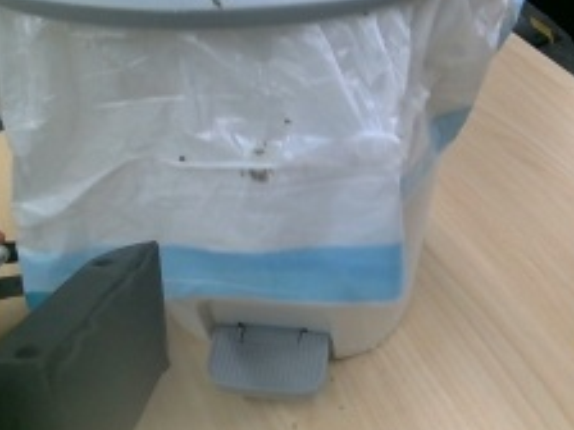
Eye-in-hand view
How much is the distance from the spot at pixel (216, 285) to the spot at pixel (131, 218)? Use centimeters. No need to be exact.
Best guess: 4 centimeters.

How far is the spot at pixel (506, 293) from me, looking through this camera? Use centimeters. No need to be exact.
The camera is 36 centimeters from the spot at pixel (506, 293).

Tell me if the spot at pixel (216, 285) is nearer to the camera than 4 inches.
Nope

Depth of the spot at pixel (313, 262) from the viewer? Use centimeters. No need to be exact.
Roughly 17 centimeters.

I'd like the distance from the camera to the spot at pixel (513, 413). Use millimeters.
About 306 millimeters.

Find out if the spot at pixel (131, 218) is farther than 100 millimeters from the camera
Yep

